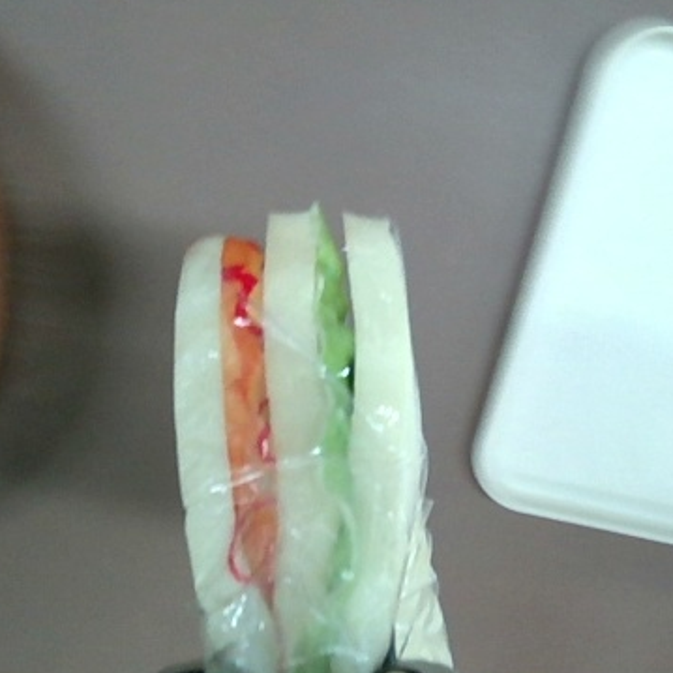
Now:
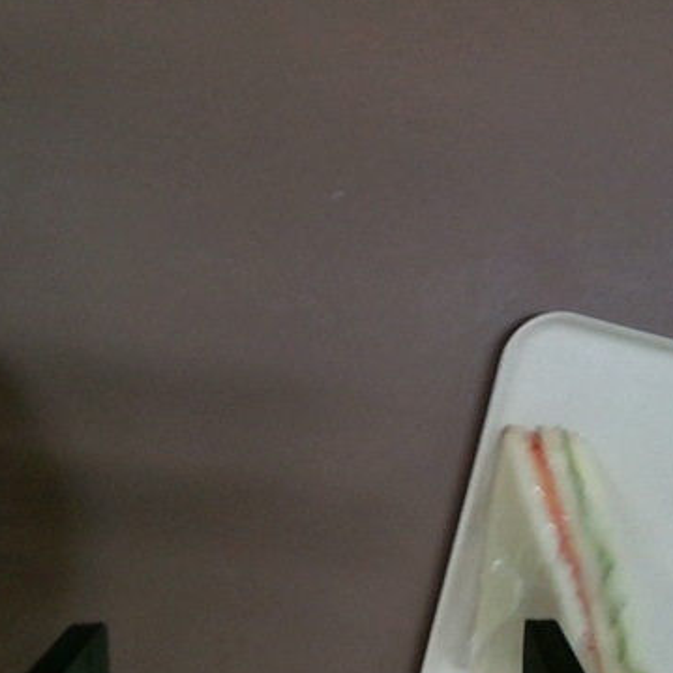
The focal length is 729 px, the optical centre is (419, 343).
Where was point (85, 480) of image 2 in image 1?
[125, 212]
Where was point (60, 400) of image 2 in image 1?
[94, 118]
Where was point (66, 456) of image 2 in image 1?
[103, 183]
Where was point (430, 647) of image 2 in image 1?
[496, 403]
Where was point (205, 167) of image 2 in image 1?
out of view
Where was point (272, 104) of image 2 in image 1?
out of view
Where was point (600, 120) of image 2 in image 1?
out of view
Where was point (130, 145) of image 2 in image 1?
out of view
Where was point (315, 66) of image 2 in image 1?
out of view
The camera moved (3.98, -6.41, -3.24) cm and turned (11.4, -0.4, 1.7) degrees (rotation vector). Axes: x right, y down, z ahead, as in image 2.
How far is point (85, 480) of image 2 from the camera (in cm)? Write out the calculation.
In image 1: (125, 212)
Lens distortion: small
With the camera's turn undone = (125, 212) rotated by (-11.4, 0.4, -1.7) degrees = (134, 367)
Disparity in y = 367 - 480 = -113 px
Pixels from centre = 367 - 343 = 24 px
Depth = (focal length × move down - pixels from centre × move ahead) / disparity = (729 × (-6.41) - 24 × (-3.24)) / (-113) = (-4672.89 - (-77.76)) / (-113) = -4595.13 / (-113) = 40.7 cm
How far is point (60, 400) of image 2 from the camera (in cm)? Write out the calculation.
In image 1: (94, 118)
Lens distortion: small
With the camera's turn undone = (94, 118) rotated by (-11.4, 0.4, -1.7) degrees = (108, 279)
Disparity in y = 279 - 400 = -121 px
Pixels from centre = 279 - 343 = -64 px
Depth = (focal length × move down - pixels from centre × move ahead) / disparity = (729 × (-6.41) - (-64) × (-3.24)) / (-121) = (-4672.89 - 207.36) / (-121) = -4880.25 / (-121) = 40.3 cm
